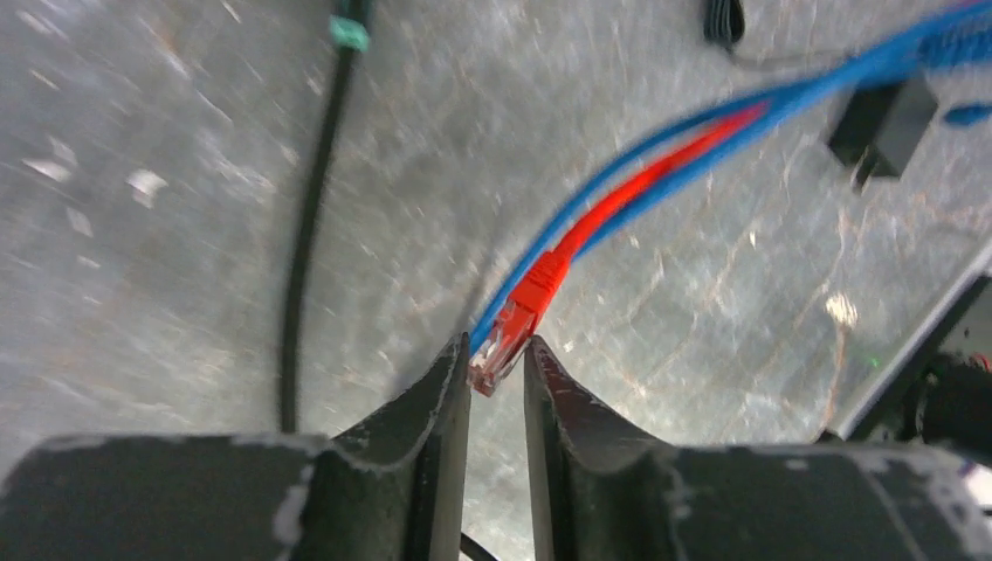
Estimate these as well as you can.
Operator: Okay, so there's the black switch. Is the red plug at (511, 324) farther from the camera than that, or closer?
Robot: Closer
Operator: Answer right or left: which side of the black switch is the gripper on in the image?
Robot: Left
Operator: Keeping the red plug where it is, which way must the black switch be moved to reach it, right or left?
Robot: Left
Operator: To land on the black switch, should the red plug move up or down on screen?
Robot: Up
